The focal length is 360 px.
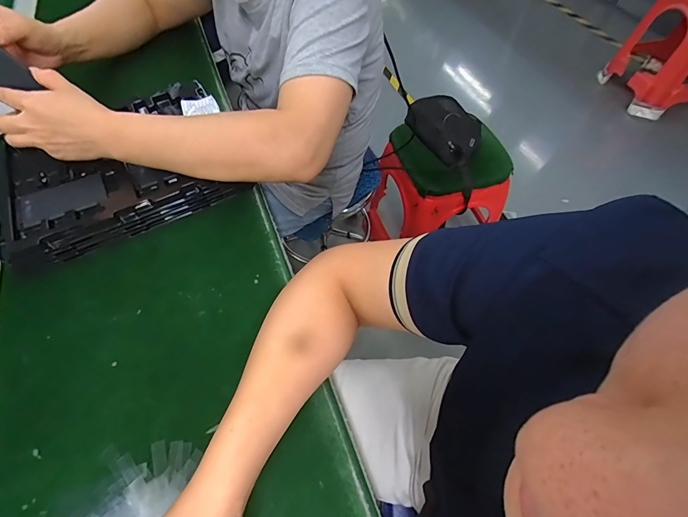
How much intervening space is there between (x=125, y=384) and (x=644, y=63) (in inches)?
90.22

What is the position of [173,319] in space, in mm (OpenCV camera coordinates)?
(-176, 63, 369)

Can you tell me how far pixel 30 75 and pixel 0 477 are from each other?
16.26 inches

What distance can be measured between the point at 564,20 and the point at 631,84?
0.543m

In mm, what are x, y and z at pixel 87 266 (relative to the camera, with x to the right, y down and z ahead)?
(-289, 9, 402)

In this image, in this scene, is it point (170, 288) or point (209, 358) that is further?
point (170, 288)

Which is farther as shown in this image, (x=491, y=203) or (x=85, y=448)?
(x=491, y=203)

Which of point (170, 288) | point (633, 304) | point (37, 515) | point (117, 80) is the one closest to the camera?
point (633, 304)

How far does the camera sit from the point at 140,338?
35.9cm

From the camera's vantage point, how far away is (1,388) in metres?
0.332

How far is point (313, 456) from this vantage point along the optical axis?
12.02 inches

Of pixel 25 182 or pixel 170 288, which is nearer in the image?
pixel 170 288

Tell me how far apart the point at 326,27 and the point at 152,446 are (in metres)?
0.468

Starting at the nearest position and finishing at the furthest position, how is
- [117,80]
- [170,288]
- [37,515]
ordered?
[37,515], [170,288], [117,80]

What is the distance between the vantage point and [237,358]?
347mm

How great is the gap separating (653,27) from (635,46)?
0.268 feet

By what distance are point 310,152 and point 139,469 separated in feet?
1.142

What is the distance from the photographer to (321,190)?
0.772 meters

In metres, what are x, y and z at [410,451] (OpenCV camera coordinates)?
(0.095, 0.274, 0.506)

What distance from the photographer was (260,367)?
28.2 centimetres

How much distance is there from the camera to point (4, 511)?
28.5cm

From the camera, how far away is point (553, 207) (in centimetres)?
246.4

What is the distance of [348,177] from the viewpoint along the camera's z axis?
77.7 cm
